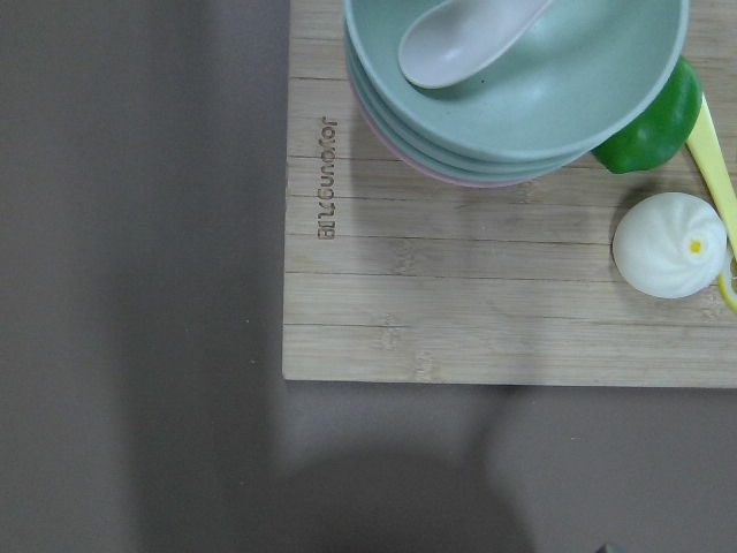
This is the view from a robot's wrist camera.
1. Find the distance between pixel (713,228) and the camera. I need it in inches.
11.3
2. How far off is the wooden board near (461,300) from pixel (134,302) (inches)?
7.9
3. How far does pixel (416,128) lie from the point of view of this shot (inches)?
8.2
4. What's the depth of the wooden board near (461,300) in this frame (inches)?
12.5
